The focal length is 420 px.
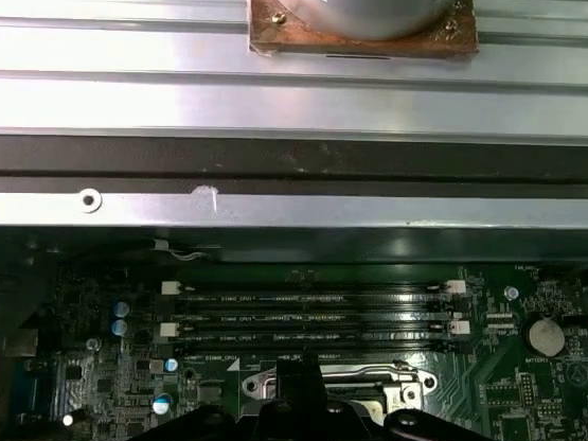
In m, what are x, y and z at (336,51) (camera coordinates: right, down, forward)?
(0.029, -0.116, 0.287)

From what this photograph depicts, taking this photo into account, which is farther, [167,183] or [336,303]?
[336,303]

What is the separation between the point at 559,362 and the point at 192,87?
272 millimetres

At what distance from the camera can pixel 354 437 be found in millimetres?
100

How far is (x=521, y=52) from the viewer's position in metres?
0.303

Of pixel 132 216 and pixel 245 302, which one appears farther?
pixel 245 302

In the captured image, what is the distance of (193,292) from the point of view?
0.725 feet

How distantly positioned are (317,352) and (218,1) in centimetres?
23.7

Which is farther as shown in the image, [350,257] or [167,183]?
[350,257]

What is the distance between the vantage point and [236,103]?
0.272m

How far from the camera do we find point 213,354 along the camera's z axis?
0.709 feet

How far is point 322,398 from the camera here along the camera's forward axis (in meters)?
0.118

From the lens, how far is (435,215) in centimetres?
8.8

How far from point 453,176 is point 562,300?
204 mm

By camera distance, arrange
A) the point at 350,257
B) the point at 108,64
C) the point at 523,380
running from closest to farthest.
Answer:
the point at 350,257 → the point at 523,380 → the point at 108,64

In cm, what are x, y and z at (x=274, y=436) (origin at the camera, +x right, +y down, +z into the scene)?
(-0.4, 4.9, 9.6)

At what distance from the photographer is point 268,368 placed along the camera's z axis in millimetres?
220

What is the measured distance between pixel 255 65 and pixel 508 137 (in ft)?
0.582

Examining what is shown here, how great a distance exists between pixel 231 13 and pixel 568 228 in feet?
0.855

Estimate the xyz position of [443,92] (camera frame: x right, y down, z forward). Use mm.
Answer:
(102, -88, 291)

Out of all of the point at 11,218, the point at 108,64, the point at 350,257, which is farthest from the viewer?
the point at 108,64

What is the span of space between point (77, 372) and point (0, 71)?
19.0 cm

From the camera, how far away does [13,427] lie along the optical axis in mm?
191
